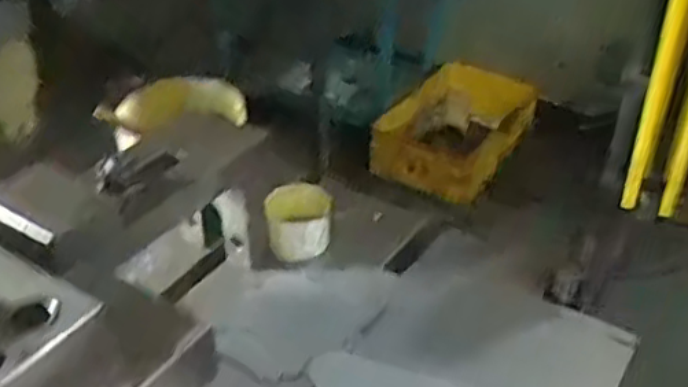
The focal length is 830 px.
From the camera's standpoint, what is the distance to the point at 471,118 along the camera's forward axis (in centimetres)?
261.4

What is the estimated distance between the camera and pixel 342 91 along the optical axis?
239.6 centimetres

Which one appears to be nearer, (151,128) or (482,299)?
(482,299)

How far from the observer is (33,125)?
3.158 feet

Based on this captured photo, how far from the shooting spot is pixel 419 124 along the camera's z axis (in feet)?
8.611

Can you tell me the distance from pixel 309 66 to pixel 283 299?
1009 millimetres

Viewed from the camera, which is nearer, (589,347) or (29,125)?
(589,347)

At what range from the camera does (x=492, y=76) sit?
252.1 centimetres

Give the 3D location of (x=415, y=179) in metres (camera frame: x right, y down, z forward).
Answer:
(0.226, -0.046, 2.634)

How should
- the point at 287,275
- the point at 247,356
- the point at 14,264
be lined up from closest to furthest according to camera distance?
the point at 14,264 → the point at 247,356 → the point at 287,275

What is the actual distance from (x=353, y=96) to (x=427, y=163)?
312 mm

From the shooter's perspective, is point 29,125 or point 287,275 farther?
point 29,125

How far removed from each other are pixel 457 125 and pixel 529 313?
1.893 metres

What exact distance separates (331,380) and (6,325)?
0.251 m

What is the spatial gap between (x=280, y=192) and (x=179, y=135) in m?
0.125

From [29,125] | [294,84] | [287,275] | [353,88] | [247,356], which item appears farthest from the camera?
[353,88]

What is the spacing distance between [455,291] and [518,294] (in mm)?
59

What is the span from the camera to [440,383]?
0.646 meters

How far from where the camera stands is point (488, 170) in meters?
2.577

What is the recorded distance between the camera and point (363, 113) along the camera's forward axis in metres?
2.475

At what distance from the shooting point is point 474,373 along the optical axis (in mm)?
732

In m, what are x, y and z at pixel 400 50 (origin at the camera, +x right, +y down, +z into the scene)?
(0.150, -0.382, 2.214)

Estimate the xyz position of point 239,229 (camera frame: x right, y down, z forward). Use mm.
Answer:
(-102, 36, 811)
